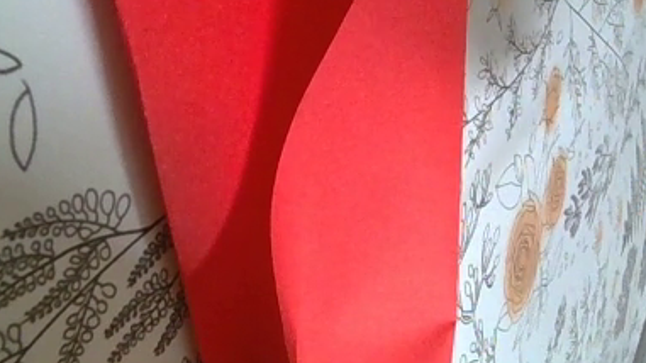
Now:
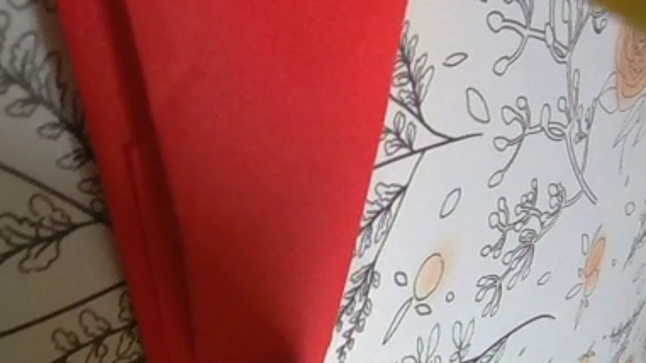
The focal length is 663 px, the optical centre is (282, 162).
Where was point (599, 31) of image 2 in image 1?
[491, 285]
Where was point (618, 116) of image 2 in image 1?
[512, 328]
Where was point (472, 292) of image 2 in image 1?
out of view
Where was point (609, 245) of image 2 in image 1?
out of view
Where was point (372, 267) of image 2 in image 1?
out of view
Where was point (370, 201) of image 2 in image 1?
out of view
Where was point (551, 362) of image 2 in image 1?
out of view
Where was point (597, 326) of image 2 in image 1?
out of view
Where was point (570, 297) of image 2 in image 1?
out of view
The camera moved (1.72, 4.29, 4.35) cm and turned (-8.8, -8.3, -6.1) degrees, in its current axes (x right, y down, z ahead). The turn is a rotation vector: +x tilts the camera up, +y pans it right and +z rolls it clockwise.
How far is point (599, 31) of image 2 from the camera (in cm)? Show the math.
In image 1: (491, 285)
Lens distortion: small
Corrected for the turn = (491, 285) rotated by (8.8, 8.3, 6.1) degrees = (587, 213)
Shift in y = 213 − 31 = 182 px
Pixels from centre = 213 − 162 = 51 px
Depth = (focal length × move down − pixels from centre × move ahead) / shift = (663 × 4.29 − 51 × 4.35) / 182 = (2844.27 − 221.85) / 182 = 2622.42 / 182 = 14.4 cm
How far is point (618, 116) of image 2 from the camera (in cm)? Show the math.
In image 1: (512, 328)
Lens distortion: small
Corrected for the turn = (512, 328) rotated by (8.8, 8.3, 6.1) degrees = (603, 259)
Shift in y = 259 − 116 = 143 px
Pixels from centre = 259 − 162 = 97 px
Depth = (focal length × move down − pixels from centre × move ahead) / shift = (663 × 4.29 − 97 × 4.35) / 143 = (2844.27 − 421.95) / 143 = 2422.32 / 143 = 16.9 cm
